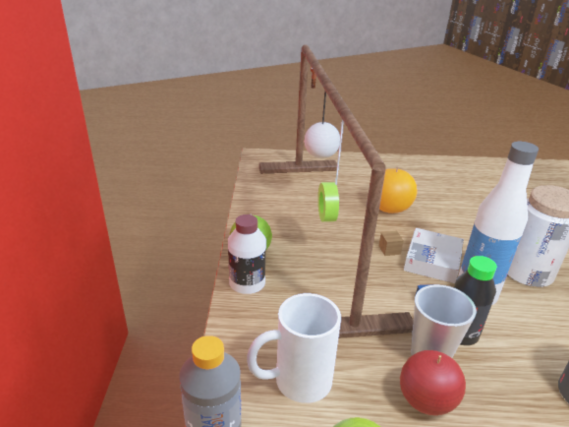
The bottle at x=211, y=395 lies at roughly 18.5 inches from the camera.
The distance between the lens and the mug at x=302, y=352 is 20.6 inches.
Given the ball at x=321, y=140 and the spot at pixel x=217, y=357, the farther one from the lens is the ball at x=321, y=140.
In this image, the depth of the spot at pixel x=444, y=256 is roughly 30.1 inches.
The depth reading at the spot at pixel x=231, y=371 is 19.1 inches.
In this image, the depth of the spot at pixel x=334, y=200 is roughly 28.0 inches.
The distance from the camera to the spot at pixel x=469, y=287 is 24.0 inches.
